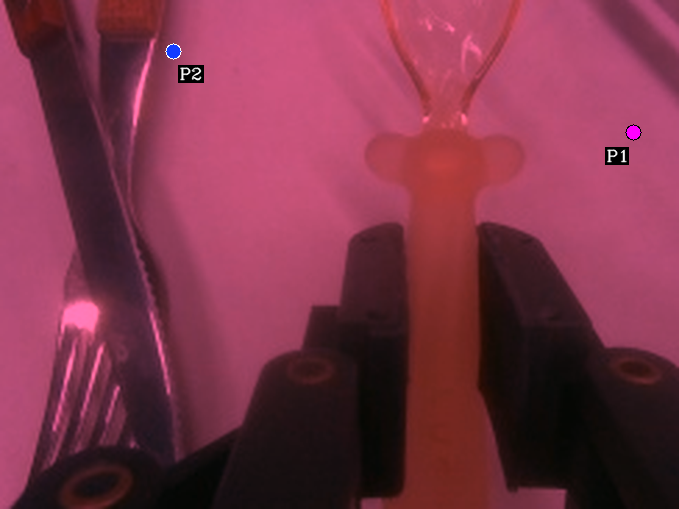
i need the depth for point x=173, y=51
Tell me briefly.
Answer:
Seen from the camera, point x=173, y=51 lies at a depth of 14.4 cm.
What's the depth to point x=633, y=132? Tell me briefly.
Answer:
Seen from the camera, point x=633, y=132 lies at a depth of 12.6 cm.
